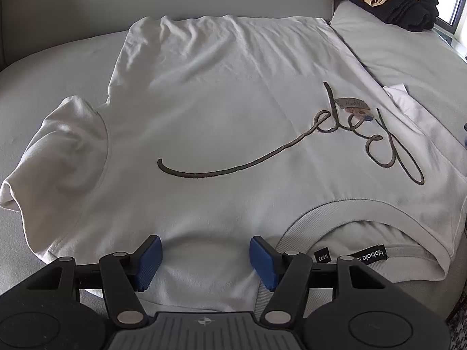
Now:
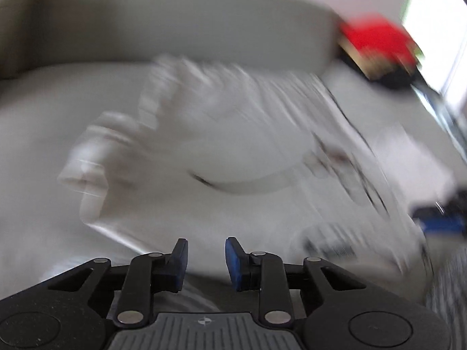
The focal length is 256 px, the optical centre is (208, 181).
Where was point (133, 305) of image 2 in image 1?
on the gripper
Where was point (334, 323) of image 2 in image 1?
on the gripper
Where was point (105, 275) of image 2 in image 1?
on the gripper
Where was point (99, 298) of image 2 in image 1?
on the gripper
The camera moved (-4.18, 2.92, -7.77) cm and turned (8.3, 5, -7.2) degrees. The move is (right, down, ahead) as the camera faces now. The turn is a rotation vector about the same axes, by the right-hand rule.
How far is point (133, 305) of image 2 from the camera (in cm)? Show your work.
In image 1: it moves with the camera, so can't triangulate
Depth ≈ 6.4 cm
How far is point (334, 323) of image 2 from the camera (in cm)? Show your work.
In image 1: it moves with the camera, so can't triangulate
Depth ≈ 5.3 cm
